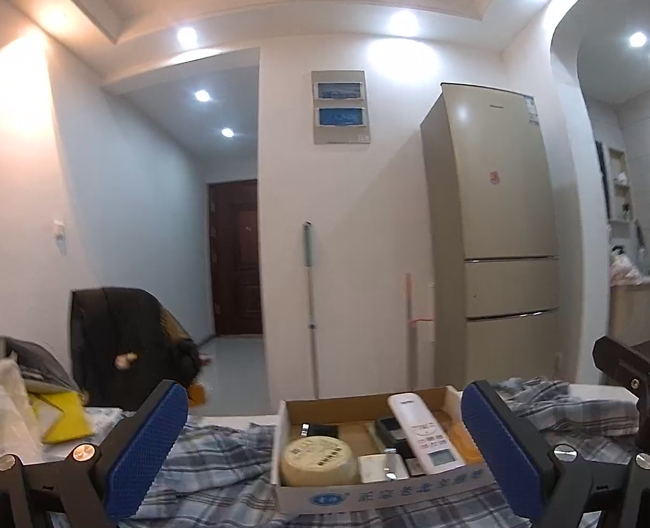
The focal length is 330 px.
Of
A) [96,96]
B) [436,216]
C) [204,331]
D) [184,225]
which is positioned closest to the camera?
[436,216]

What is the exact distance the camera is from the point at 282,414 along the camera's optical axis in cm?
37.1

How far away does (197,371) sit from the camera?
1.363 meters

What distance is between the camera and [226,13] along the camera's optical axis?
1479 mm

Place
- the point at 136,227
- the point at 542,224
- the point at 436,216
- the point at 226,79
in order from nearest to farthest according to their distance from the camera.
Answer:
the point at 542,224, the point at 436,216, the point at 226,79, the point at 136,227

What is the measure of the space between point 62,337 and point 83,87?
167.5 centimetres

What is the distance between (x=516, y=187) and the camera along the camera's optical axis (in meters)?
1.260

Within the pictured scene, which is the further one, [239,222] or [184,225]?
[239,222]

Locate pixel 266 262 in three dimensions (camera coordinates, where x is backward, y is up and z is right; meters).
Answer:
(-1.753, 0.007, -0.316)

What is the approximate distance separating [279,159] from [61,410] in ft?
5.396

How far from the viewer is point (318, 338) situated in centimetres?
173.1

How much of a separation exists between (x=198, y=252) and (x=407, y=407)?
13.194ft

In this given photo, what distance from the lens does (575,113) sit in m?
1.328

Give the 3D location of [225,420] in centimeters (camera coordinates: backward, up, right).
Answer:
(-44.8, -23.8, -15.3)

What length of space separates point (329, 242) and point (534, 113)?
1.284 metres

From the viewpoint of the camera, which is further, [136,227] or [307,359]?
[136,227]

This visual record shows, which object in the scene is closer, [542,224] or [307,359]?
[542,224]

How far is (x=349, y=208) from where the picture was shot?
175.6cm

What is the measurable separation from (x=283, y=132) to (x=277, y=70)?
0.450 meters

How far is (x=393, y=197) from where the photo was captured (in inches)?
69.11

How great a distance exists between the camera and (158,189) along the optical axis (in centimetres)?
292.2

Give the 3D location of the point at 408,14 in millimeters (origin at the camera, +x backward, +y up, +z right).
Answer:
(-1546, 1538, 501)

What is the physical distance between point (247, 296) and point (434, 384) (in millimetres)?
3107
